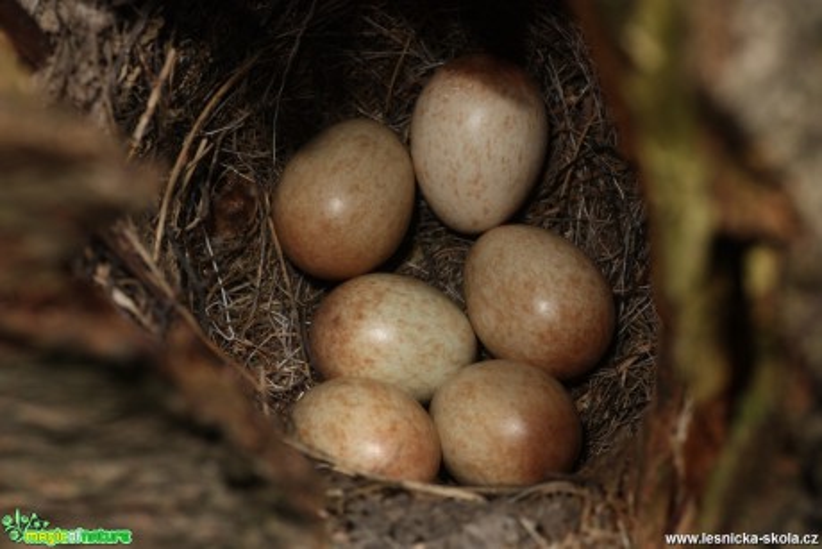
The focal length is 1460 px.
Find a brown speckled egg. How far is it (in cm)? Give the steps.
Pixel: (478, 142)
Opposite edges: (469, 231), (486, 56)
Size in the image = √((486 − 469)² + (231 − 56)²) = 176 px
Real size ≈ 2.0 cm
Depth = focal length × real size / size in the image = 1460 × 2.0 / 176 = 16.6 cm
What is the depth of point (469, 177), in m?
0.17
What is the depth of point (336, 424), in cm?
14.7
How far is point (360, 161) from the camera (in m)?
0.17
